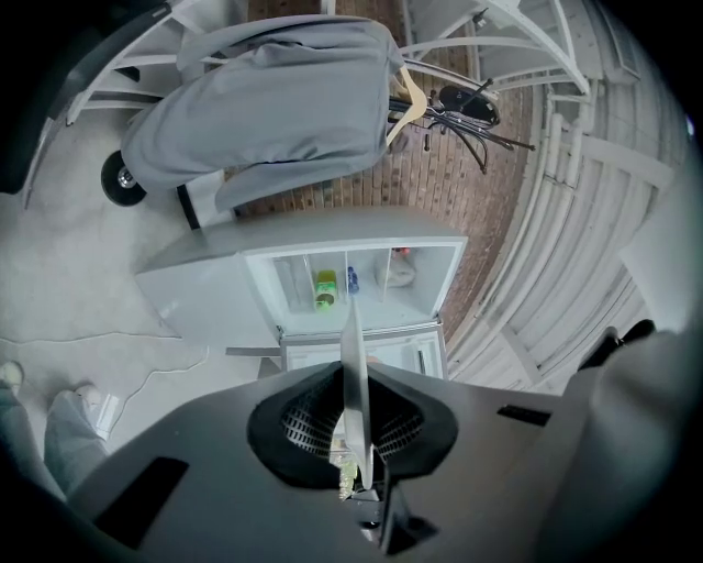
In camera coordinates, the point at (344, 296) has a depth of 961 millimeters.
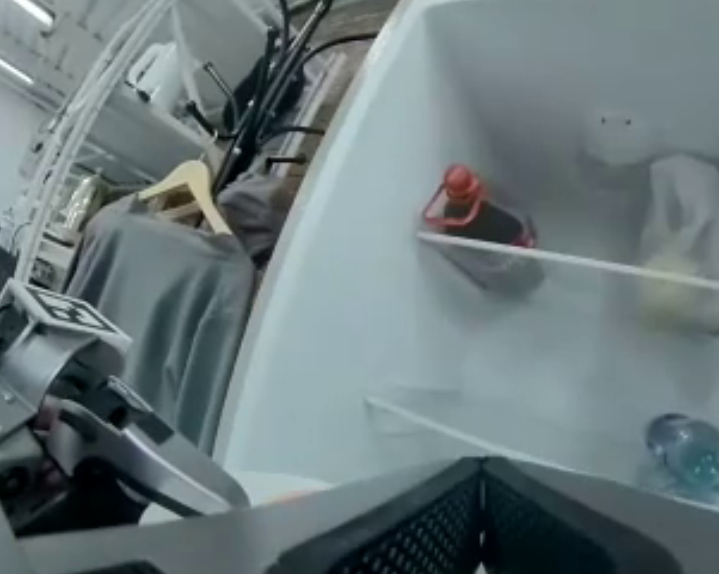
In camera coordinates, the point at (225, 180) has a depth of 702 millimeters.
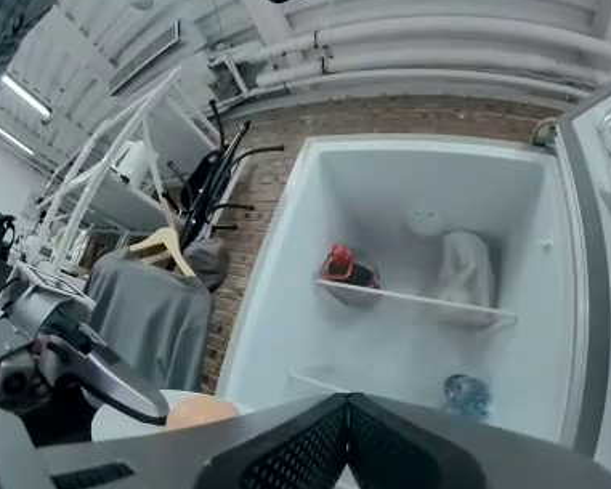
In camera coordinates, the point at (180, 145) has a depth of 1308 millimeters.
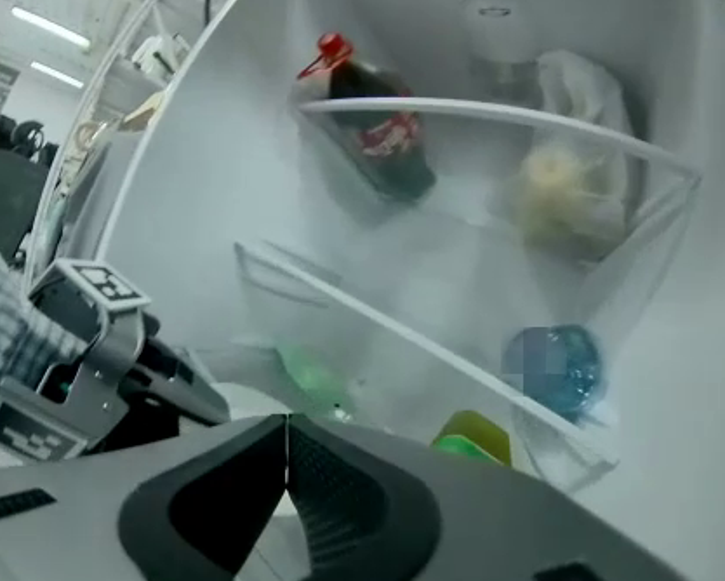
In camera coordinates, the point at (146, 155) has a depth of 174 millimeters.
